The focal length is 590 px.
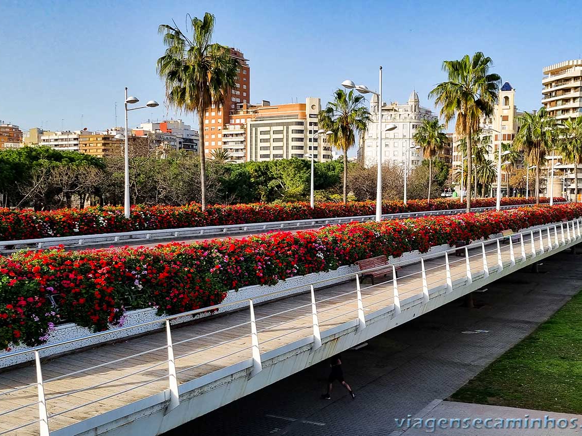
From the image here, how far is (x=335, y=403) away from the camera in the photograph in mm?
13590

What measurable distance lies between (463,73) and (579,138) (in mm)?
44616

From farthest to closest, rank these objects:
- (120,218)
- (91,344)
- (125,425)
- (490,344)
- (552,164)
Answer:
(552,164) → (120,218) → (490,344) → (91,344) → (125,425)

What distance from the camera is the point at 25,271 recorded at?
995 centimetres

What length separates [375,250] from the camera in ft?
59.8

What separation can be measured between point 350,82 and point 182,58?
43.4 feet

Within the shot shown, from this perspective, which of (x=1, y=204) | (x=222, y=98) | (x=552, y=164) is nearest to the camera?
(x=222, y=98)

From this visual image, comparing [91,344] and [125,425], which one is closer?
[125,425]

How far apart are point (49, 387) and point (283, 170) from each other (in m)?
63.9

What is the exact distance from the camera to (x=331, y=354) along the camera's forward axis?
1086 cm

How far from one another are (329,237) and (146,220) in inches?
536

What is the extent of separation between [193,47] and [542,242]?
64.1 ft

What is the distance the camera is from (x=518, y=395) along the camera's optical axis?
14.1 meters

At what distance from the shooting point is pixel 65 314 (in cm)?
1004

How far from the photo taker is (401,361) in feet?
56.1

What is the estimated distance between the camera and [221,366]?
8893 millimetres

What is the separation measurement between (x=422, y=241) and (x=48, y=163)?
39713 mm

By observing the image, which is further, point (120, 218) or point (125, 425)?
point (120, 218)

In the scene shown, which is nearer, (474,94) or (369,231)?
(369,231)

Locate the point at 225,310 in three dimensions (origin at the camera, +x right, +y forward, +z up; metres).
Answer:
(-1.41, 12.79, -1.99)

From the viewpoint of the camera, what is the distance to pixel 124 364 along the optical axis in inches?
360

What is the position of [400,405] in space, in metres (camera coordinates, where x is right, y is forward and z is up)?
(2.49, 13.53, -4.29)

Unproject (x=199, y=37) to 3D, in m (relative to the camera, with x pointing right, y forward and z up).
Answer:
(-4.75, 30.98, 9.41)
